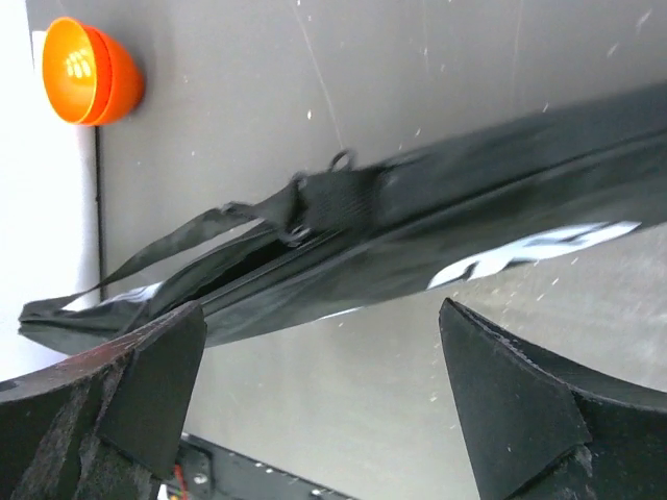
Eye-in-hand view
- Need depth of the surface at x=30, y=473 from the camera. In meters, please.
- Roughly 0.061 m from the viewpoint.
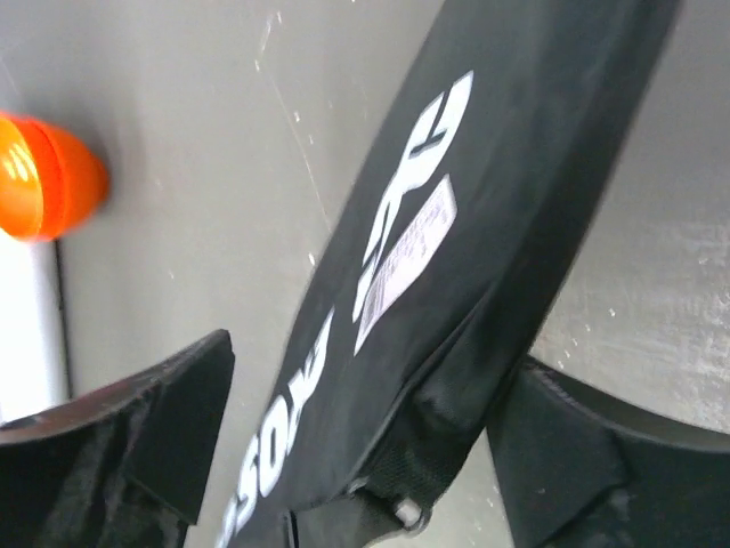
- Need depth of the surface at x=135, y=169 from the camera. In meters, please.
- Roughly 0.428 m from the viewpoint.
